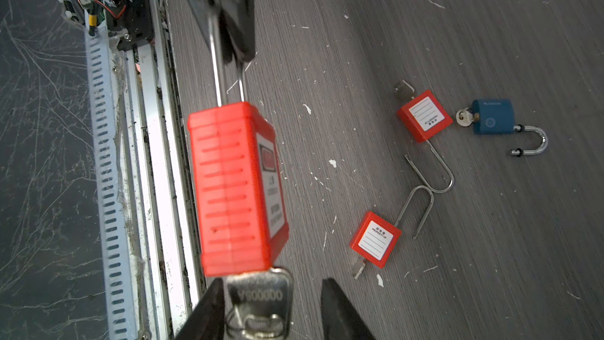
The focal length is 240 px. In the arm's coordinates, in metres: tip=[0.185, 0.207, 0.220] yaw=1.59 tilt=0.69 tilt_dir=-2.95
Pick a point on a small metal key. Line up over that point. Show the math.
Small metal key: at (272, 299)
Going straight down, the gripper lands at: (272, 288)
Offset right in the picture ≈ 0.002 m
Offset up in the picture ≈ 0.002 m
Picture right, in the arm's axes = (cos(yaw), sin(yaw)) = (cos(1.59), sin(1.59)) = (-0.019, 1.000)
Picture up, in the arm's axes = (-sin(yaw), cos(yaw)) = (-1.000, -0.019)
Move = offset right · picture right + offset up · picture up = 0.002 · (-0.019, 1.000) + 0.002 · (-1.000, -0.019) = (-0.002, 0.002) m
New position = tip + move = (0.185, 0.207) + (-0.002, 0.002) = (0.183, 0.209) m
Length of the move = √((-0.002)² + 0.002²) = 0.003 m
Already lined up (within 0.02 m)? 0.003 < 0.02, so yes
